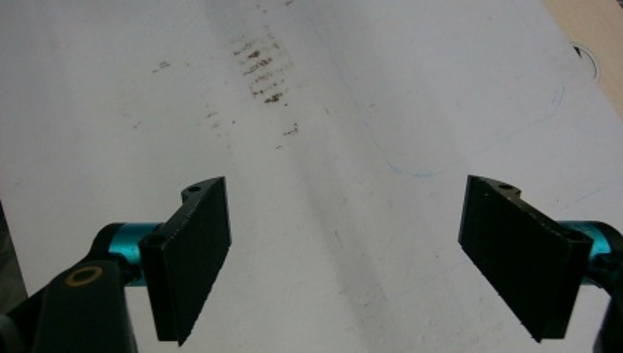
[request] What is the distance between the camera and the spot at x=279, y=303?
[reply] About 0.244 metres.
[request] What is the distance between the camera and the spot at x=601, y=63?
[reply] About 0.302 metres.
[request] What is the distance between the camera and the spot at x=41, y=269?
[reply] About 0.249 metres.
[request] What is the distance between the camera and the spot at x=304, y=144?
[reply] About 0.267 metres.
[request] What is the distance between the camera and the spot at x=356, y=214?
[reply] About 0.257 metres.
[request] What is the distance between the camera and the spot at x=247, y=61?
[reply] About 0.281 metres.
